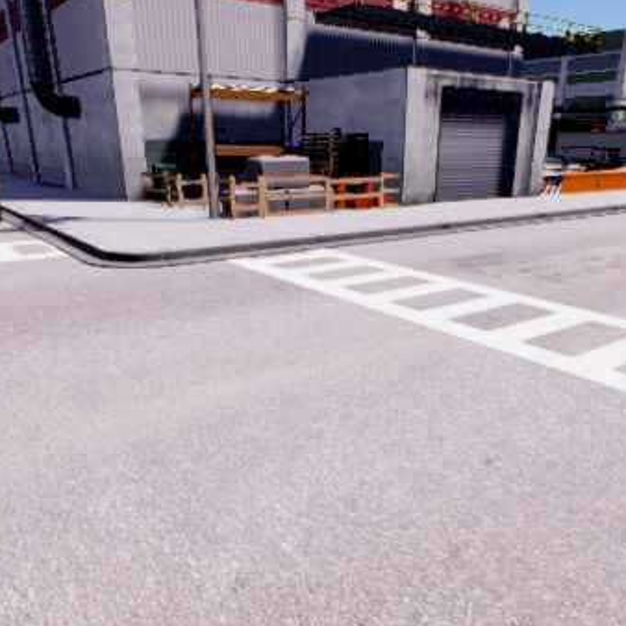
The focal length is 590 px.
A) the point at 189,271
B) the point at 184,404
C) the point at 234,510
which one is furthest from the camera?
the point at 189,271

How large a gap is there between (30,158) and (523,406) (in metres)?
39.2

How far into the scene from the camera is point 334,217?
20.4 metres

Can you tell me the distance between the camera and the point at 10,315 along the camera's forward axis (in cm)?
979

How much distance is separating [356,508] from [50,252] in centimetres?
1327

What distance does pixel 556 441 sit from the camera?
542 cm

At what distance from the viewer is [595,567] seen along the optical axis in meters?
3.70

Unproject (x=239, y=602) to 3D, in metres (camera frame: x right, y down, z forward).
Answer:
(-0.45, 1.79, 3.48)

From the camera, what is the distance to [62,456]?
17.4 feet

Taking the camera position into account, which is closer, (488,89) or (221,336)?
(221,336)

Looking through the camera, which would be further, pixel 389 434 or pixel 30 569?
pixel 389 434

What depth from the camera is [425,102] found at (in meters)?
23.5

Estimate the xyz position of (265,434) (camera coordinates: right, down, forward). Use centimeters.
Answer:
(-45, 120, 566)

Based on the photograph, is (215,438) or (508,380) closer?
(215,438)

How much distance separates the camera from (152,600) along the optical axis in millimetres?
3510

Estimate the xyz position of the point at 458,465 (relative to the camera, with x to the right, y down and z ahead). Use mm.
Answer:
(1280, 1355, 5018)

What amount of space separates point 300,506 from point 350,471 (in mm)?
668

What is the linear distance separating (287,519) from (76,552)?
147cm

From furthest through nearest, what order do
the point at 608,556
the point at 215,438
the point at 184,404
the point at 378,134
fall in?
1. the point at 378,134
2. the point at 184,404
3. the point at 215,438
4. the point at 608,556

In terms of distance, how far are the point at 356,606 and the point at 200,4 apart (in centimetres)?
1810

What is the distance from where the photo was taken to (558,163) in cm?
7240

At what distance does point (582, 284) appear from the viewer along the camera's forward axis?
38.9ft

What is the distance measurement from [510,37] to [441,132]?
11.3 m
